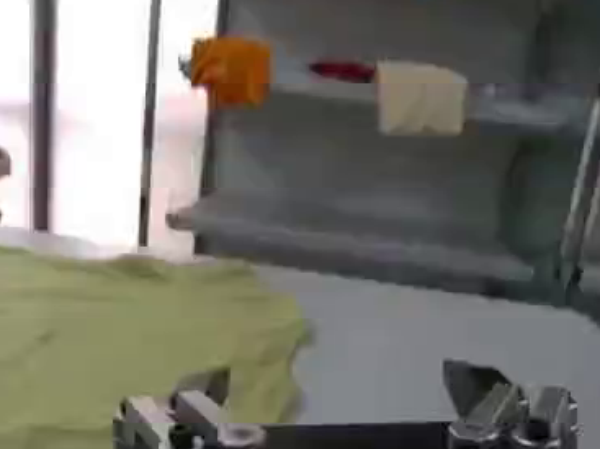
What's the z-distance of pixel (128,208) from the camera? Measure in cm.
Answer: Roughly 203.6 cm
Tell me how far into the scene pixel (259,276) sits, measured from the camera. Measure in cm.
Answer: Roughly 52.6 cm
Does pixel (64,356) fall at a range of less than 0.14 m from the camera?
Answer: No
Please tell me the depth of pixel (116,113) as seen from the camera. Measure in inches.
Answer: Roughly 76.7 in
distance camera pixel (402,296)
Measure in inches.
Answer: Roughly 20.5 in
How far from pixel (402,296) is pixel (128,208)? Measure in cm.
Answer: Roughly 168.7 cm
